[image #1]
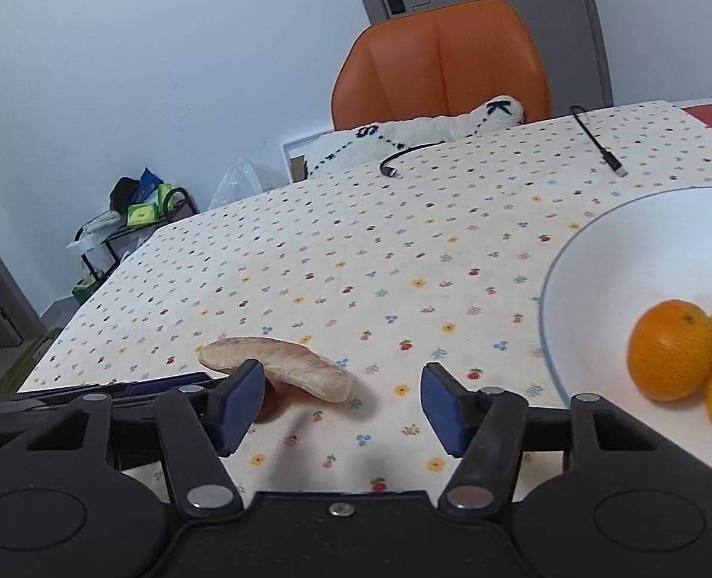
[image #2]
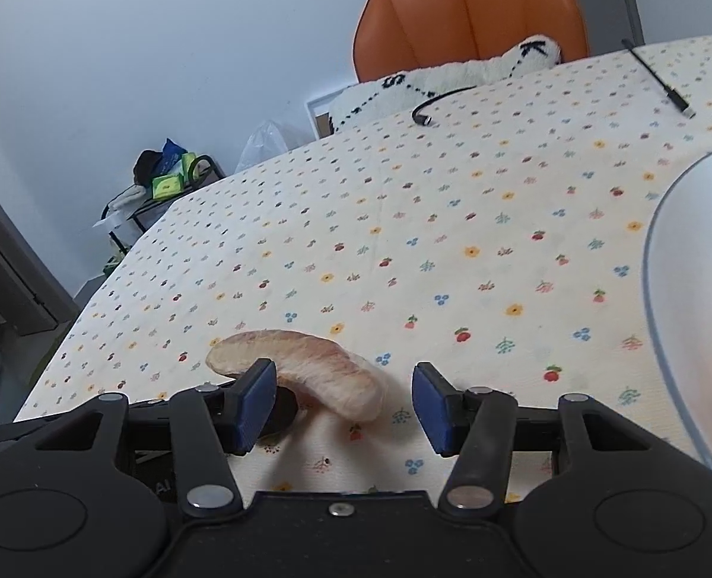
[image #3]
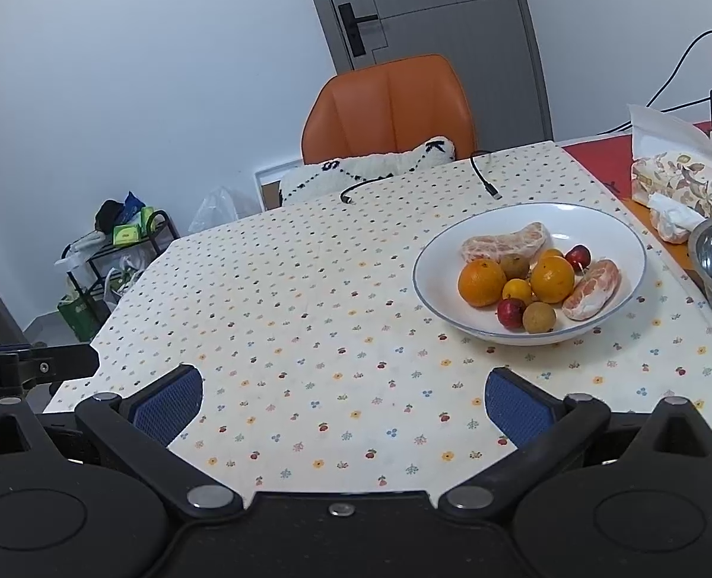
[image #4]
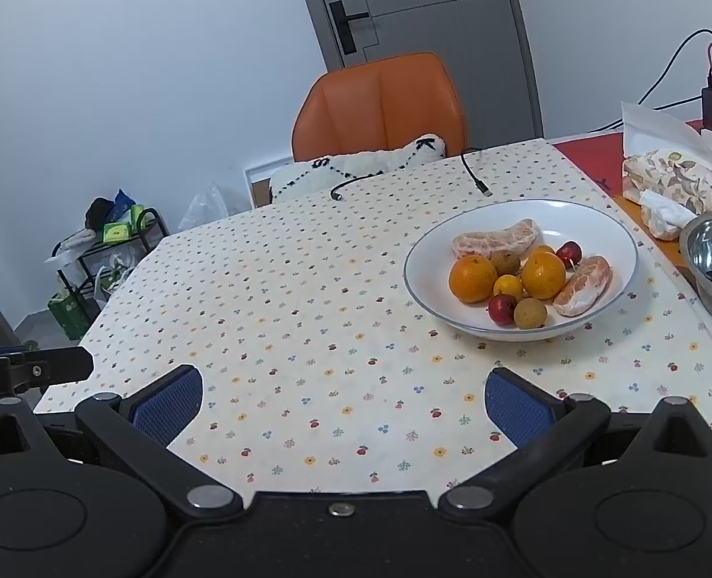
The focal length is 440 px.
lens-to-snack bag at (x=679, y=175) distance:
364 mm
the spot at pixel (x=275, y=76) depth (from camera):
1735 mm
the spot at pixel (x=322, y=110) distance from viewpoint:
1124 mm
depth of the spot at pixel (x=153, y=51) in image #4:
1631 mm
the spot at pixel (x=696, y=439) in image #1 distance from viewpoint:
131 mm
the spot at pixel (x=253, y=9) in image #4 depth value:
1566 mm
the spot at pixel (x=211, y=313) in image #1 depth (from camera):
346 mm
